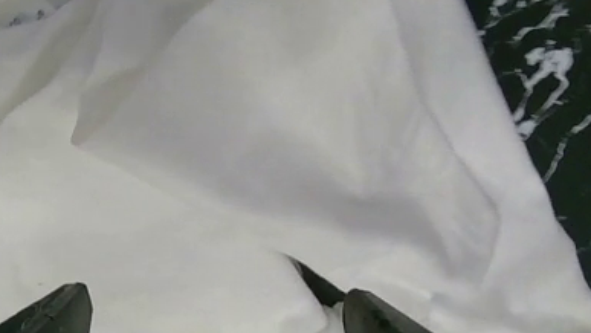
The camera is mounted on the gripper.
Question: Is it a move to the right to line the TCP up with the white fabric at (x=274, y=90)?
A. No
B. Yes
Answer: B.

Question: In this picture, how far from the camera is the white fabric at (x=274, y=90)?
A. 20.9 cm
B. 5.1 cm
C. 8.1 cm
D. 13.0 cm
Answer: A.

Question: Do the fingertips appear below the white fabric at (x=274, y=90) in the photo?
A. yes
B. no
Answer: A.

